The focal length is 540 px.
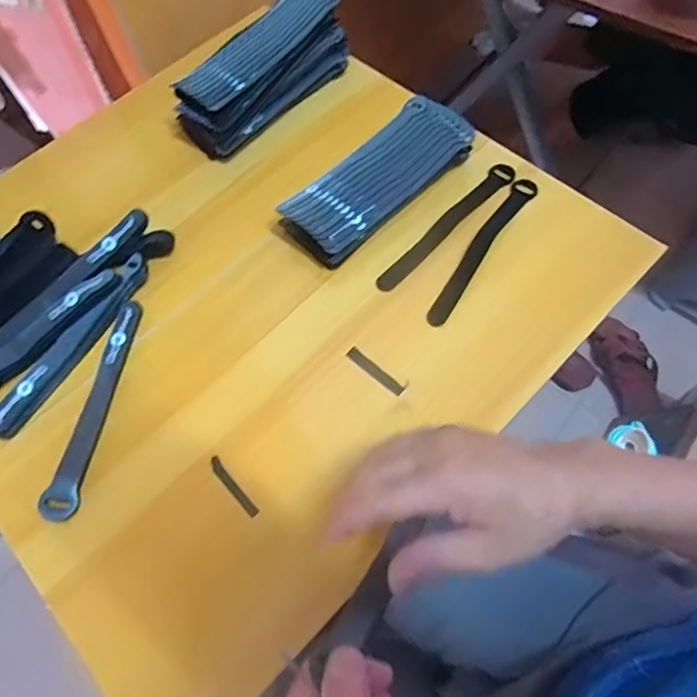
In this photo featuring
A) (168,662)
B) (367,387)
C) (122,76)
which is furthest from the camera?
(122,76)

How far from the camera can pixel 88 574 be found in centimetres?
42.3

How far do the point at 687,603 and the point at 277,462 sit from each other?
349 mm

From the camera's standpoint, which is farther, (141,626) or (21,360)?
(21,360)

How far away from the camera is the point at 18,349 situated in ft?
1.587

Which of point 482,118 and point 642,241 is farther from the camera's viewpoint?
point 482,118

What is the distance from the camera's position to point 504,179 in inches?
22.28

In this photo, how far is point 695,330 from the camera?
1031 mm

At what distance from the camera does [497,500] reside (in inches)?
11.98

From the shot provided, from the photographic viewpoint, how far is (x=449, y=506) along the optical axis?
0.991ft

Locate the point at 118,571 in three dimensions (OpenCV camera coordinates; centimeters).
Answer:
(-18.1, 17.5, 42.8)

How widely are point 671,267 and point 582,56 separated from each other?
411 mm

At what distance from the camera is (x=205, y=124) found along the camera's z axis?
22.56 inches

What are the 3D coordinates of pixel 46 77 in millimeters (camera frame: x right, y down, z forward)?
(-408, -366, 735)

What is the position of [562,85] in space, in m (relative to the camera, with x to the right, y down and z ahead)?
(0.416, -0.513, 1.060)

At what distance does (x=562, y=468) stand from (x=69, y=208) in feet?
2.790

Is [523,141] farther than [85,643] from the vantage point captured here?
Yes

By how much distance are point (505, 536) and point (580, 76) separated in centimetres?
99.1

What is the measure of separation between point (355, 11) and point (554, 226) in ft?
2.448

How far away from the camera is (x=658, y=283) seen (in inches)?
40.20

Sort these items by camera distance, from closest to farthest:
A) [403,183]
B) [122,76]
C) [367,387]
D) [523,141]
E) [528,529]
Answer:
[528,529], [367,387], [403,183], [122,76], [523,141]

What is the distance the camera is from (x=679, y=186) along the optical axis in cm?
86.0

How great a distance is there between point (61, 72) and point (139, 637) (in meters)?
0.710
